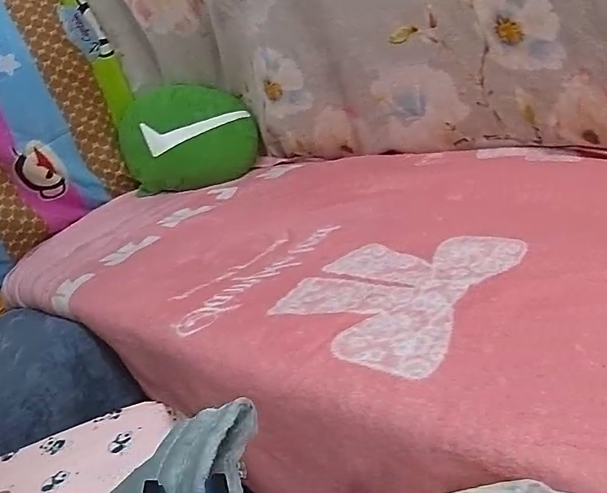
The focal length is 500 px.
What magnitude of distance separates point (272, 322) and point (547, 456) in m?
0.306

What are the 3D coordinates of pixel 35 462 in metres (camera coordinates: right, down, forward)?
(-0.283, 0.224, 0.449)

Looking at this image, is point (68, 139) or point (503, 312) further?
point (68, 139)

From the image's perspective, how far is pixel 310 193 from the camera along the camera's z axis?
0.934 meters

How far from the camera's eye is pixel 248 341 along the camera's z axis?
0.500m

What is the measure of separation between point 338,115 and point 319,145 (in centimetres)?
10.3

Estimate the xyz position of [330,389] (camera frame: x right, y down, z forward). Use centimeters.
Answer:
(2.4, 11.8, 41.2)

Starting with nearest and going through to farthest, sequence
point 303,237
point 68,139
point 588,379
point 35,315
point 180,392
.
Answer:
1. point 588,379
2. point 180,392
3. point 303,237
4. point 35,315
5. point 68,139

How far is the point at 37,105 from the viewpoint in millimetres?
1059

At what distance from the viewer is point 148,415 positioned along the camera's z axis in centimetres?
49.6

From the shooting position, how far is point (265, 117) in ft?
4.038

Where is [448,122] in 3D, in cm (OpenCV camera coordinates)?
(29.1, -25.4, 95.8)

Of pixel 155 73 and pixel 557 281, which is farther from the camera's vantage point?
pixel 155 73

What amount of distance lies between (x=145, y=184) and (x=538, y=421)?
114.3 centimetres

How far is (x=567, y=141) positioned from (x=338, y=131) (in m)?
0.519

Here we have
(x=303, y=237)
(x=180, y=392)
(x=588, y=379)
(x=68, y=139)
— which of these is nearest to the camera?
(x=588, y=379)

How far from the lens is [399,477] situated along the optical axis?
369mm

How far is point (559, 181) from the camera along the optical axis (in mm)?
699

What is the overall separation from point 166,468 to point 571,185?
2.387ft

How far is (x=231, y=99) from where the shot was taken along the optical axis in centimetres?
128.5

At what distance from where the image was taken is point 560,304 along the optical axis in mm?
434

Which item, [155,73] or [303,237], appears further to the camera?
[155,73]

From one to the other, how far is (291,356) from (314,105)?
796 mm
